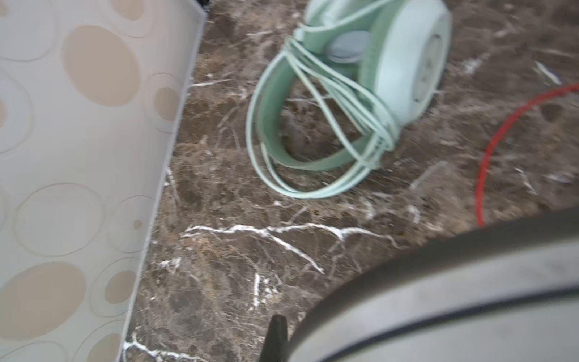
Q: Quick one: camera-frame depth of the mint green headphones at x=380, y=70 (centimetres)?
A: About 20.0 centimetres.
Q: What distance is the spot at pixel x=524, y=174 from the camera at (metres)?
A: About 0.217 metres.
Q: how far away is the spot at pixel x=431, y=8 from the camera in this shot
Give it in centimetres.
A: About 19.2 centimetres.
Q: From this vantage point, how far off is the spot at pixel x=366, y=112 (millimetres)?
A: About 215 millimetres.
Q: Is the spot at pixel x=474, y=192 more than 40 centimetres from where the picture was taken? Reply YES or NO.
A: NO.
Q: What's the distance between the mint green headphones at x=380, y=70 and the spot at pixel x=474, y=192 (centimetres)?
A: About 14.3 centimetres.
